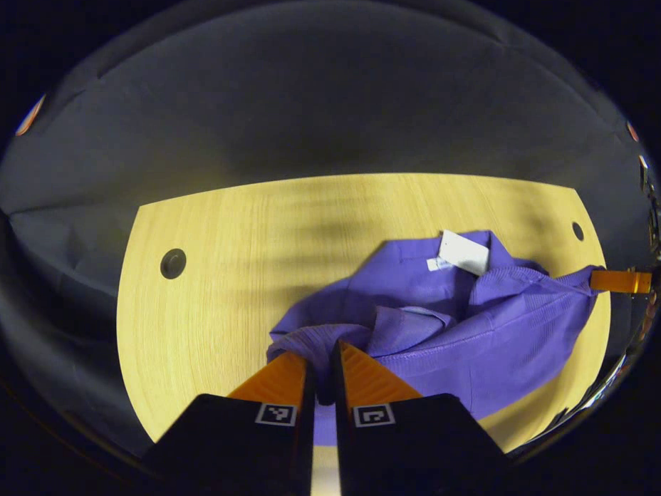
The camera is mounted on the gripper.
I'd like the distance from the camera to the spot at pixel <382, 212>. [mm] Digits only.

336

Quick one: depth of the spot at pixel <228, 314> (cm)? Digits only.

27.8

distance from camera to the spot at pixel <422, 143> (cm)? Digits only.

27.4

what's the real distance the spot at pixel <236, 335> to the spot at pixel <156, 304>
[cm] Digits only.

16.1

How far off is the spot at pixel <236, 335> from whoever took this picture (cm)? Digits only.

26.5

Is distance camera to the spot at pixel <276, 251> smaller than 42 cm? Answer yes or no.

Yes

